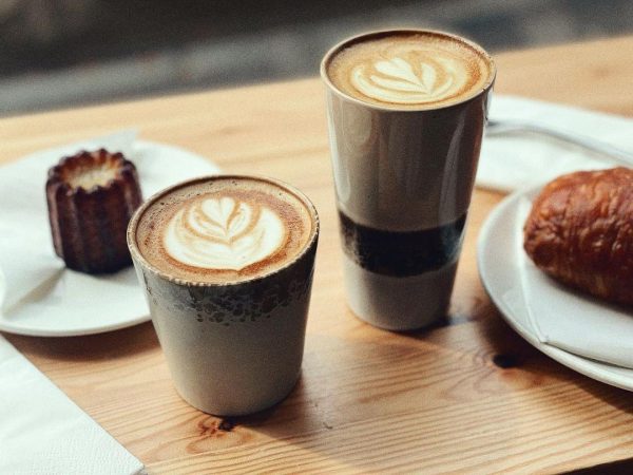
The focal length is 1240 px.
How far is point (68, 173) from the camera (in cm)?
60.4
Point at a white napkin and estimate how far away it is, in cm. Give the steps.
Pixel: (541, 149)
Edges: (480, 156), (632, 125)
Size in pixels = √((632 − 480)² + (156 − 125)²) = 155 px
Actual size ≈ 8.4 cm
Distance = focal length × actual size / size in pixels = 1240 × 8.4 / 155 = 67.2 cm
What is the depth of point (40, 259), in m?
0.59
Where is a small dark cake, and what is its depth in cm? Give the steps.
Pixel: (92, 209)
Edges: (91, 272), (95, 151)
Size in pixels = √((95 − 91)² + (272 − 151)²) = 121 px
Actual size ≈ 5.8 cm
Distance = focal length × actual size / size in pixels = 1240 × 5.8 / 121 = 59.4 cm
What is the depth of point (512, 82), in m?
0.76
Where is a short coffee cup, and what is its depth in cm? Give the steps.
Pixel: (227, 287)
Edges: (218, 175), (240, 414)
Size in pixels = √((240 − 218)² + (414 − 175)²) = 240 px
Actual size ≈ 9.6 cm
Distance = focal length × actual size / size in pixels = 1240 × 9.6 / 240 = 49.6 cm
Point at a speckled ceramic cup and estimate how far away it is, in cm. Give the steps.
Pixel: (231, 325)
Edges: (189, 182), (256, 410)
Size in pixels = √((256 − 189)² + (410 − 182)²) = 238 px
Actual size ≈ 9.4 cm
Distance = focal length × actual size / size in pixels = 1240 × 9.4 / 238 = 49.0 cm
